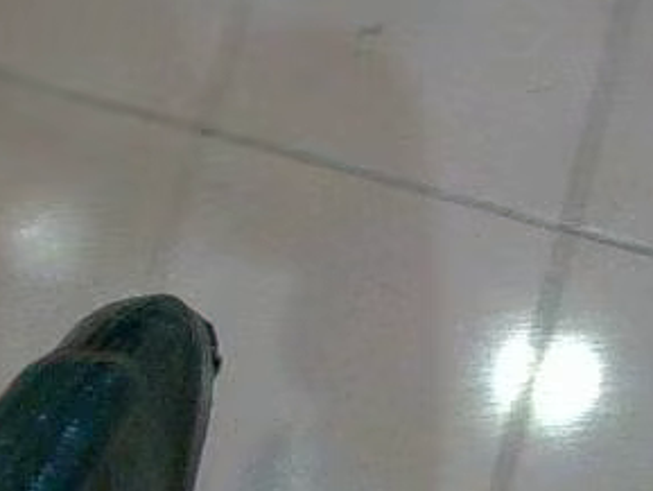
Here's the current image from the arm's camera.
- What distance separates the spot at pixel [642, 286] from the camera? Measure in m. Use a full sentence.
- From where the picture was taken, the spot at pixel [642, 286] is about 0.643 m away.
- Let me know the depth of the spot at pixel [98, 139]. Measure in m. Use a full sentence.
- The distance between the lens and the spot at pixel [98, 139] is 0.697 m.
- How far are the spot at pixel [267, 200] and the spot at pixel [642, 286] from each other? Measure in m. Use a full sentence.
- Measured point to point, the spot at pixel [267, 200] and the spot at pixel [642, 286] are 0.279 m apart.
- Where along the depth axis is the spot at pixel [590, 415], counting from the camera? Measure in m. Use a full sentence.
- In this image, the depth of the spot at pixel [590, 415] is roughly 0.628 m.
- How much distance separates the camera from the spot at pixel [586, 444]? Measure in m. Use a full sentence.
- The camera depth at the spot at pixel [586, 444] is 0.624 m.
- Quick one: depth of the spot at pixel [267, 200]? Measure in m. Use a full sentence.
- Along the camera's viewing axis, the spot at pixel [267, 200] is 0.676 m out.
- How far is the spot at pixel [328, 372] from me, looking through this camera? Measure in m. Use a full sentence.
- The estimated depth of the spot at pixel [328, 372] from the camera is 0.649 m.
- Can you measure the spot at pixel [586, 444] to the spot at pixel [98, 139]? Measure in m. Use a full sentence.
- The straight-line distance between the spot at pixel [586, 444] and the spot at pixel [98, 139] is 0.416 m.
